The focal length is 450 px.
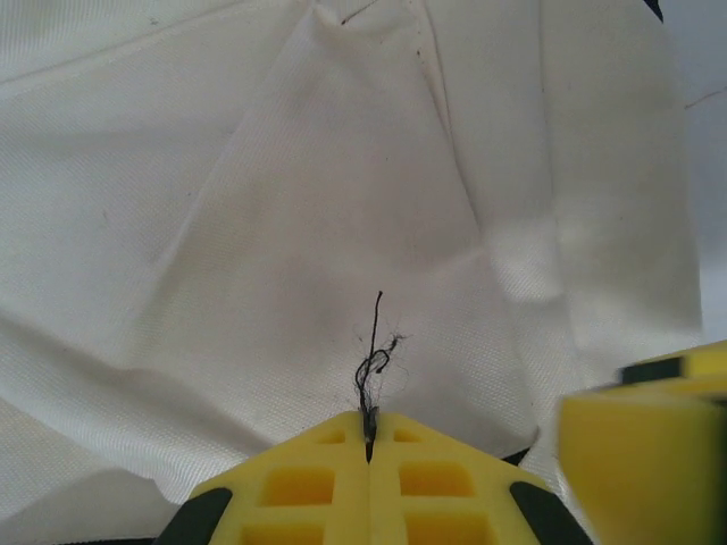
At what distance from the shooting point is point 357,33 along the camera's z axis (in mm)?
144

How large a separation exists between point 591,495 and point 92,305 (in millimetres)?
141

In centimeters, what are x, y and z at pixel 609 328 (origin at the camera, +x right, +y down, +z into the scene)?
(8.8, 2.0, 15.9)

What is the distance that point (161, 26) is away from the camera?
0.473ft

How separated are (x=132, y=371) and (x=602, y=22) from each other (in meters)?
0.195

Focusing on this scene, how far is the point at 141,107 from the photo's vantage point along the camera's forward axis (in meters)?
0.145

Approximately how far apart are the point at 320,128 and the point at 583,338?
115mm

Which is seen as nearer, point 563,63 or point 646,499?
point 646,499

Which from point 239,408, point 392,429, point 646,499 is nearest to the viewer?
point 646,499

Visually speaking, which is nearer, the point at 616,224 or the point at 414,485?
the point at 414,485

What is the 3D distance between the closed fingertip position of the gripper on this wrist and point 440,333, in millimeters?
57

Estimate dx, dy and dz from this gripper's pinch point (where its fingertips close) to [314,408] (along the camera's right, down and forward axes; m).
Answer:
(-0.017, 0.007, 0.045)

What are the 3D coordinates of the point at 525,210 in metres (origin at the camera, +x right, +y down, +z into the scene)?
(0.056, -0.021, 0.154)

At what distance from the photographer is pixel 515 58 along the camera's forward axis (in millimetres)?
150

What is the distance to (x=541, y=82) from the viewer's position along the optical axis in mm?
152

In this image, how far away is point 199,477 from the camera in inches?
5.14

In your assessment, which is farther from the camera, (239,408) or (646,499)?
(239,408)

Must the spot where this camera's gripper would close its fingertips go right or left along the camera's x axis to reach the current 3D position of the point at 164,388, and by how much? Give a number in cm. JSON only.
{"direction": "left", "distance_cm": 6.3}

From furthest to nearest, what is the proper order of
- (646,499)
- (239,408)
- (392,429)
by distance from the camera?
1. (239,408)
2. (392,429)
3. (646,499)

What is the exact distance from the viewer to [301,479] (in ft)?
0.238

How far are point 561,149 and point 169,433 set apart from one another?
156mm

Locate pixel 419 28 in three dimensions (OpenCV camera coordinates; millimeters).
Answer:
(18, -81, 147)

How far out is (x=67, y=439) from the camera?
0.141m

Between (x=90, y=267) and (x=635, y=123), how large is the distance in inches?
7.57

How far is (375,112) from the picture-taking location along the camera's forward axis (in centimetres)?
14.5

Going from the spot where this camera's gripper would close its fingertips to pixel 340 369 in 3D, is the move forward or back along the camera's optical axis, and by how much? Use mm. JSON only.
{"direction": "forward", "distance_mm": 49}
